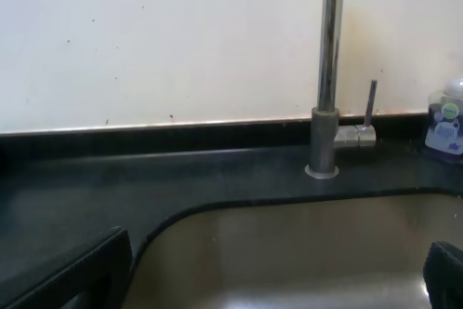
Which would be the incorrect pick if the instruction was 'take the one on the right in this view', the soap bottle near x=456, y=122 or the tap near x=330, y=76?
the tap
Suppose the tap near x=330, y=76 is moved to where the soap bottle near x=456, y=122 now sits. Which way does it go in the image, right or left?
right
